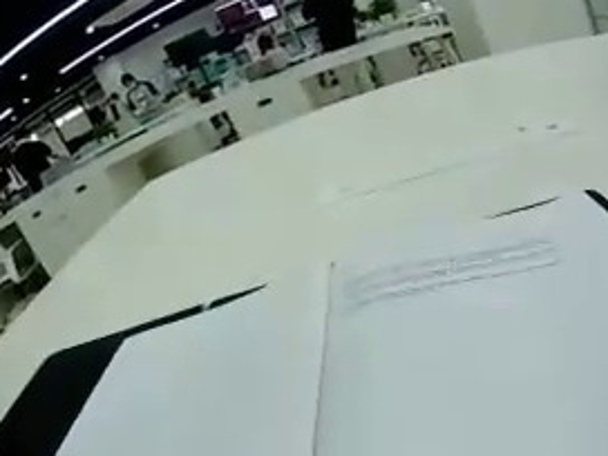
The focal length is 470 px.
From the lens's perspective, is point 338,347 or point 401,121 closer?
point 338,347

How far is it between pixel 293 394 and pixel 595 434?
0.453 ft

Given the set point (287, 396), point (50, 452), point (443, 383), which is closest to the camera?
point (443, 383)

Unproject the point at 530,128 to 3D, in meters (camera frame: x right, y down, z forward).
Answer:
(0.238, -0.113, 0.450)

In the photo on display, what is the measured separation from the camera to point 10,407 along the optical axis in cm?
33.0

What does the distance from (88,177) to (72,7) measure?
3294 mm

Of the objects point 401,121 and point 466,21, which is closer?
point 401,121

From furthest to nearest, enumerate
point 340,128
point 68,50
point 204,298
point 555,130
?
point 68,50, point 340,128, point 555,130, point 204,298

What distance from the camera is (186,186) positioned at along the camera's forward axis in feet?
2.77

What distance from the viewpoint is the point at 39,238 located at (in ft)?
8.22

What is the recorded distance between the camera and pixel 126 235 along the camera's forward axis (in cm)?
69.5

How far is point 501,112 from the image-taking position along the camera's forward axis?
53.0cm

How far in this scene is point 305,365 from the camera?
0.759 ft

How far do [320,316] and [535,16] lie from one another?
108.38 inches

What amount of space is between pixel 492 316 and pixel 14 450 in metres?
0.33

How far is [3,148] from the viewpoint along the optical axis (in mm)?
4863

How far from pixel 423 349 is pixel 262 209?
0.34 m

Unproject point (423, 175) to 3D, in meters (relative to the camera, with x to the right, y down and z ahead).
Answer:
(0.112, -0.052, 0.434)

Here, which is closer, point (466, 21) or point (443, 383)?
point (443, 383)

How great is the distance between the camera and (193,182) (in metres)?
0.84

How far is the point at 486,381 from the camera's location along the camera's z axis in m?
0.17

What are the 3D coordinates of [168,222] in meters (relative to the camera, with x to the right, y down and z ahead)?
(-0.192, -0.011, 0.659)

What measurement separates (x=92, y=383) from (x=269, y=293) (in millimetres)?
151
